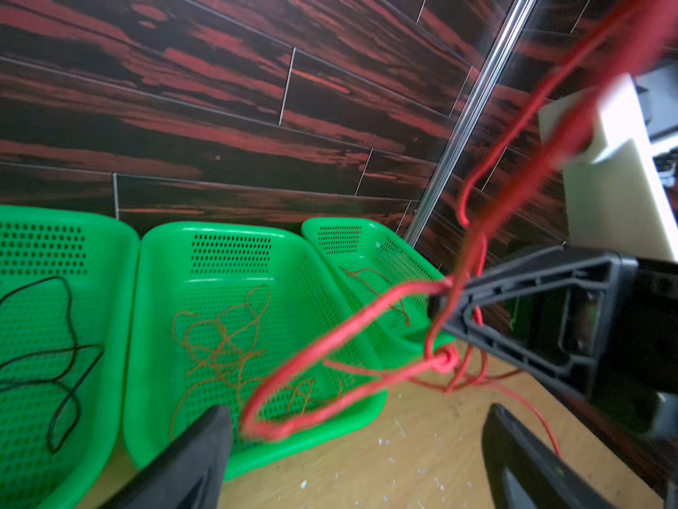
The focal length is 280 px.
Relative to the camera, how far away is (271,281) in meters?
0.57

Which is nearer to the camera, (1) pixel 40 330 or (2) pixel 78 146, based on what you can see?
(1) pixel 40 330

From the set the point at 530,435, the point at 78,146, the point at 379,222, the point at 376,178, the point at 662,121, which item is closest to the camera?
the point at 530,435

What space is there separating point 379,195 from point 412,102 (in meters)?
0.21

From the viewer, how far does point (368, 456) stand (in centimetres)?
37.1

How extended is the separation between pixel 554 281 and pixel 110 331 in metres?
0.38

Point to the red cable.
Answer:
[329, 335]

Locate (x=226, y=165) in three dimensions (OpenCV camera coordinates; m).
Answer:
(-0.190, -0.143, 0.502)

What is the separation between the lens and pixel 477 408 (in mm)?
492

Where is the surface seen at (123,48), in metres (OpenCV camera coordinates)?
(-0.259, -0.232, 0.362)

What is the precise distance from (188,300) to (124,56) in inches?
12.43

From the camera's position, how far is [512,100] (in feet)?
2.20

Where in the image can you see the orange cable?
[215, 348]

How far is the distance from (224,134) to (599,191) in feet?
1.58

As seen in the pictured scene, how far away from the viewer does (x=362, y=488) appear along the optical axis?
33.9 centimetres

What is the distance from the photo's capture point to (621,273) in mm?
120

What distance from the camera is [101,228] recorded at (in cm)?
42.5

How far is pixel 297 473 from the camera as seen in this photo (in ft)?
1.09

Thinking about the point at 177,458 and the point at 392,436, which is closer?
the point at 177,458

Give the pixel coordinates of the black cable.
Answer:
(72, 326)
